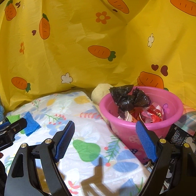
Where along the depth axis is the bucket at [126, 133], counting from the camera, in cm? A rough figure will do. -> ~19cm
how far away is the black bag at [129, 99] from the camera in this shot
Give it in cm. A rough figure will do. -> ~27cm
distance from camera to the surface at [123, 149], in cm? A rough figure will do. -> ~19cm
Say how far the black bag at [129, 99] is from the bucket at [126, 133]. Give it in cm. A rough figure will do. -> ~11cm
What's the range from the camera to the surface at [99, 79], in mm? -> ~567mm
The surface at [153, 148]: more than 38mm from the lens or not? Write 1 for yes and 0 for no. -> 1
